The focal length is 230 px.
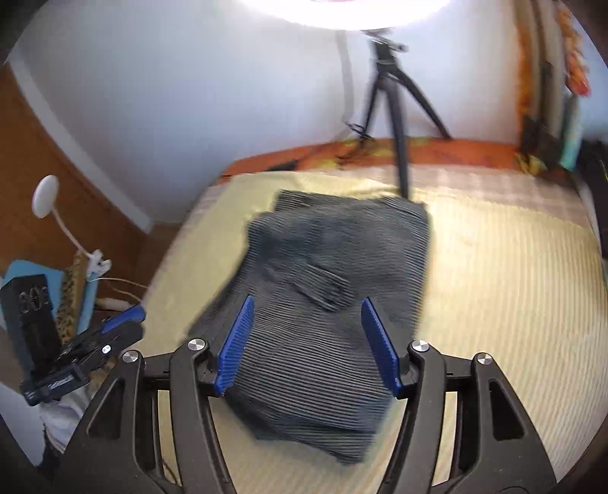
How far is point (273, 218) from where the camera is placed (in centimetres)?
24.3

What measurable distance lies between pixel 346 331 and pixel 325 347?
2.2 centimetres

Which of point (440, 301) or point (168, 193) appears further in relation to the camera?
point (168, 193)

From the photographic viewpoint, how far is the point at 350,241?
0.23m

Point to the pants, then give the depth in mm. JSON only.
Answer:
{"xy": [334, 304], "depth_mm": 203}

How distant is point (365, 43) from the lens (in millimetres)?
231

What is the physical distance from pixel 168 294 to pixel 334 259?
11.97 inches

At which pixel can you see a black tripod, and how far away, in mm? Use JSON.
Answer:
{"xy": [395, 106], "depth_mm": 223}

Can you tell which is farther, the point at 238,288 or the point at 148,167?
the point at 148,167

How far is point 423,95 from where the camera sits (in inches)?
9.52

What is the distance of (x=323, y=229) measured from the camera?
231 millimetres

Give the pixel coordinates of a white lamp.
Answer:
[45,198]

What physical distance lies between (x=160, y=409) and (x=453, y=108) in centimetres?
60.9

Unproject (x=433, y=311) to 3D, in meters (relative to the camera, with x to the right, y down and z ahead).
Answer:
(0.115, 0.064, 0.183)

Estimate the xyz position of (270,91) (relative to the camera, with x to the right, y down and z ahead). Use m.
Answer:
(-0.063, -0.268, 0.357)

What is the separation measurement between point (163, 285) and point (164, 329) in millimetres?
97

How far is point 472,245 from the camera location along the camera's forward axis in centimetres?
19.8

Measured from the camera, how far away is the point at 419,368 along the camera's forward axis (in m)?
0.07

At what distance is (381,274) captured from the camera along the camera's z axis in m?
0.20
